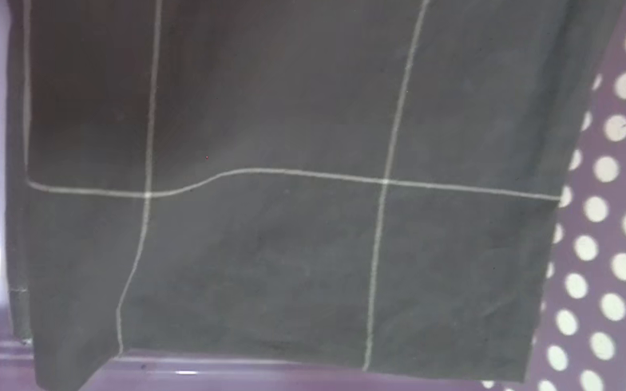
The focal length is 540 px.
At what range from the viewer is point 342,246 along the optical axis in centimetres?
19.3

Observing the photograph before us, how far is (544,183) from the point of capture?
208mm

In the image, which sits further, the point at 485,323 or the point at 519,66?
the point at 485,323

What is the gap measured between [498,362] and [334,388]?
0.07 m

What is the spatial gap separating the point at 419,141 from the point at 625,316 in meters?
0.09

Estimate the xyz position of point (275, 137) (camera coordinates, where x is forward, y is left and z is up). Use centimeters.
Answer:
(16.6, 1.2, 1.7)

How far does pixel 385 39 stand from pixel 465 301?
0.10m

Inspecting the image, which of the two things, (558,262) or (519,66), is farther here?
(558,262)

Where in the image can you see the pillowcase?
[287,38]

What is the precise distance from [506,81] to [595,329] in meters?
0.09

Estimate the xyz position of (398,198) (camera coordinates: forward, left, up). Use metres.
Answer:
(0.192, -0.026, 0.000)

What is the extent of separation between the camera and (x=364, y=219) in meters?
0.19

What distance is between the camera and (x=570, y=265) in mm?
231

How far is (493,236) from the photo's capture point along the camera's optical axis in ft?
0.69

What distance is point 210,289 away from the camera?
0.612 feet

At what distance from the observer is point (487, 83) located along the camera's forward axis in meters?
0.19

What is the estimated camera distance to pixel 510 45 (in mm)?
183
